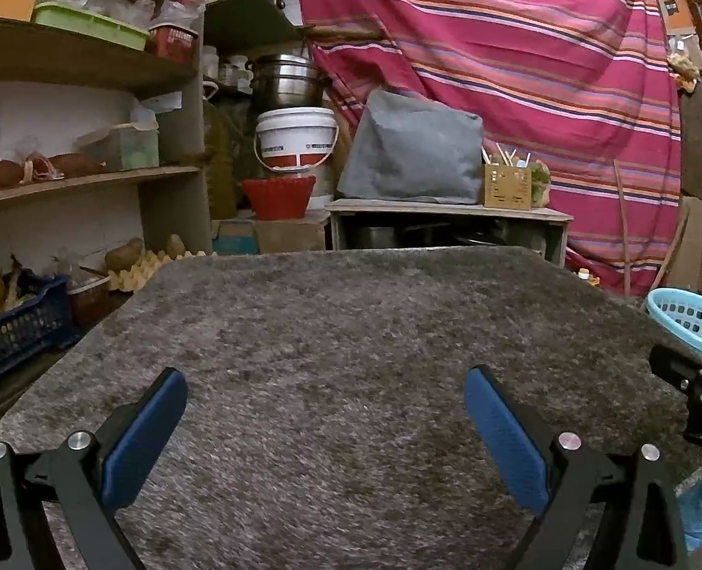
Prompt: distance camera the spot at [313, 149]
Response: 111.7 cm

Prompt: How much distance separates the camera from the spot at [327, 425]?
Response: 22.3 cm

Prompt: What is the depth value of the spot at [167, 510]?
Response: 14.1 cm

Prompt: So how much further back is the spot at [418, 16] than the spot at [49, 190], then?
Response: 64.0 cm

